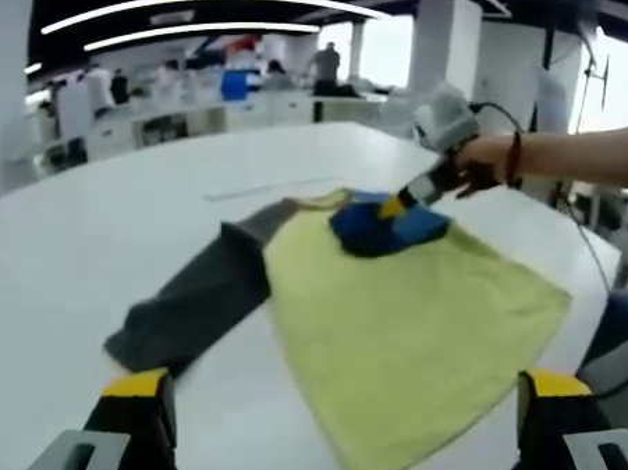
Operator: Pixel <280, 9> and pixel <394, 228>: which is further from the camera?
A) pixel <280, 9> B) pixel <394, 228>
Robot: A
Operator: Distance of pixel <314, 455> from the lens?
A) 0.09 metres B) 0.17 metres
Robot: B
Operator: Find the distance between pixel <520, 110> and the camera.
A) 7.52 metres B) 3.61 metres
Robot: B
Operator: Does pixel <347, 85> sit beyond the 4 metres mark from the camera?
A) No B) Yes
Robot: A
